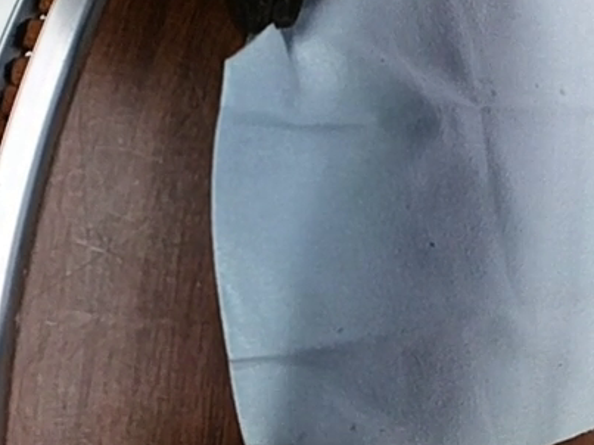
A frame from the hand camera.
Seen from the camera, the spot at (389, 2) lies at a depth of 0.116 metres.
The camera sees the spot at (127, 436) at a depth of 0.093 metres.
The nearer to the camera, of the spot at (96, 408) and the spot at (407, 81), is the spot at (96, 408).
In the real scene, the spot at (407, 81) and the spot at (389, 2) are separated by 0.022 metres, point to point.
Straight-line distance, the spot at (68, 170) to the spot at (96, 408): 0.050 metres.
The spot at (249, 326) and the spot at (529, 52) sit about 0.103 metres from each other.
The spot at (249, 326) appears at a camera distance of 0.100 metres.
